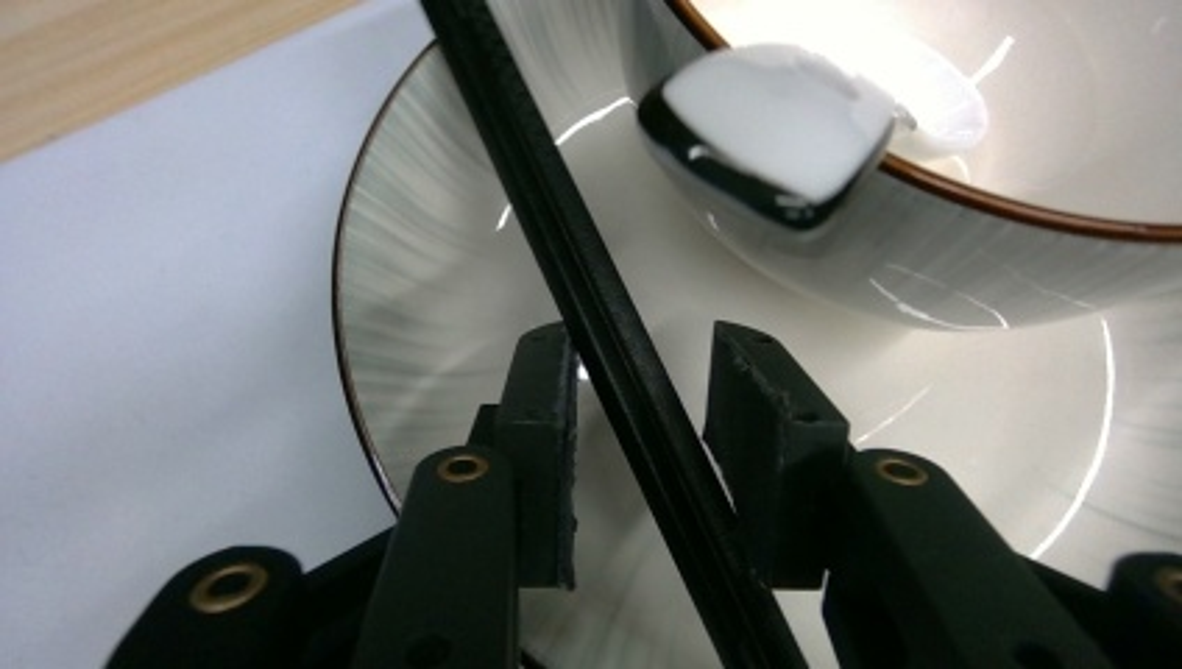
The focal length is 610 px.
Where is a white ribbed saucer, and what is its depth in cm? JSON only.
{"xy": [419, 321], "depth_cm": 11.7}
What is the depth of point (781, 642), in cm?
7.7
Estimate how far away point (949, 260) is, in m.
0.07
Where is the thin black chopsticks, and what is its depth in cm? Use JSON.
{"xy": [586, 280], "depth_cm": 9.4}
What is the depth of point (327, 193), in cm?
14.7
